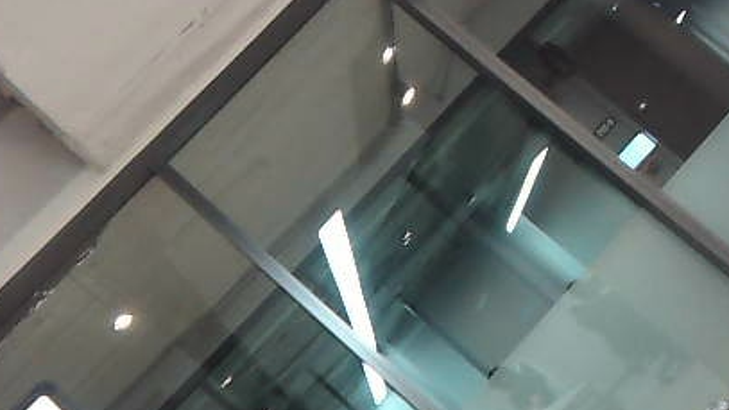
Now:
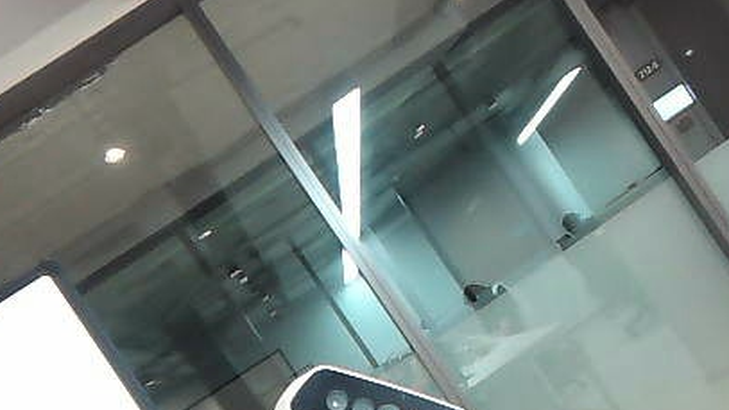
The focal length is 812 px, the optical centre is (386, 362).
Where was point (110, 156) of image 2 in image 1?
[119, 324]
